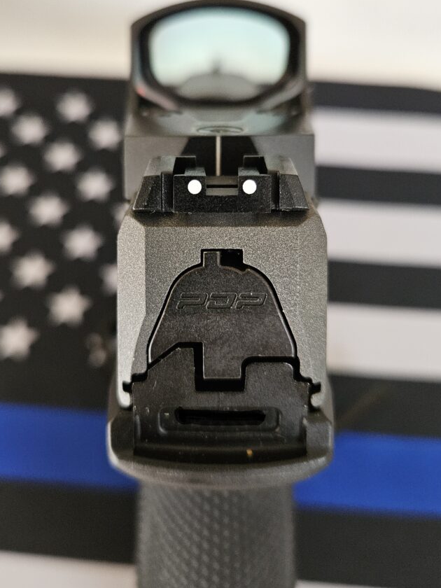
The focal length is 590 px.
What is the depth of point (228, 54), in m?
0.104
